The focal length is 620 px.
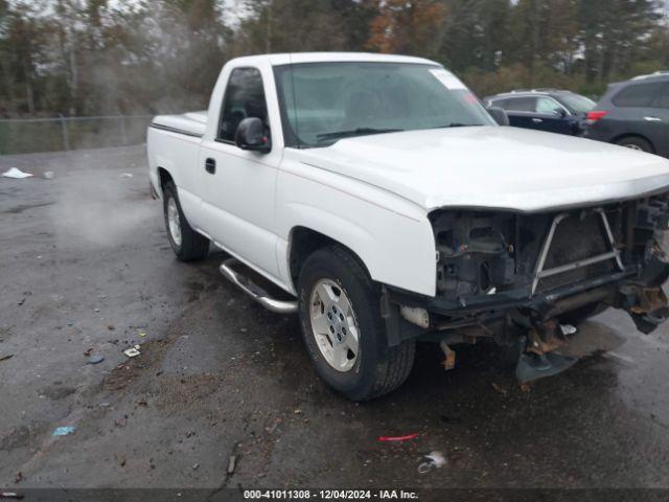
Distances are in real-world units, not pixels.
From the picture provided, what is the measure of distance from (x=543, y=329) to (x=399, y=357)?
800mm

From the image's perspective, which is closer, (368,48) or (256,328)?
(256,328)

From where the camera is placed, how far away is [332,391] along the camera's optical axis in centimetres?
389

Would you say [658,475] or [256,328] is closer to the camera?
[658,475]

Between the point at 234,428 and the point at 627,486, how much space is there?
2077 mm

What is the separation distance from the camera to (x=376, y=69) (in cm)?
472

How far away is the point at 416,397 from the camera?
380 centimetres

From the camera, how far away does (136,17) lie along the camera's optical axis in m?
27.8

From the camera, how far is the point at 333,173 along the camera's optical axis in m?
3.57

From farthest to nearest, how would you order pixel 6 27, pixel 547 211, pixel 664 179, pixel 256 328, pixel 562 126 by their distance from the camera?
pixel 6 27
pixel 562 126
pixel 256 328
pixel 664 179
pixel 547 211

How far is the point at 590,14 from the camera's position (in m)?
41.3

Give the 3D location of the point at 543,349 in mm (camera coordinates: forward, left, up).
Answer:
(3145, -1065, -504)

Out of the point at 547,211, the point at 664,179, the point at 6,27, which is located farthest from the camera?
the point at 6,27

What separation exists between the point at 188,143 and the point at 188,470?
132 inches

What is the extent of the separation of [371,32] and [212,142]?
23.3 metres

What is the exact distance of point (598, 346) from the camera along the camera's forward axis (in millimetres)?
4418

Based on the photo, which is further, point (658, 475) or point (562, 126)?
point (562, 126)

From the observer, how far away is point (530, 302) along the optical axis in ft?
10.1

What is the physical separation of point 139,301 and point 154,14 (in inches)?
1031

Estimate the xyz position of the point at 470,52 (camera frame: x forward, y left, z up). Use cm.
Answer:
(3934, -871, 1265)

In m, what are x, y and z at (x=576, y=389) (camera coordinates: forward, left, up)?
(3.83, -1.51, -0.86)

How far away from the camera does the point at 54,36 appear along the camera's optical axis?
83.7 ft

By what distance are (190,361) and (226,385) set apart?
51 centimetres
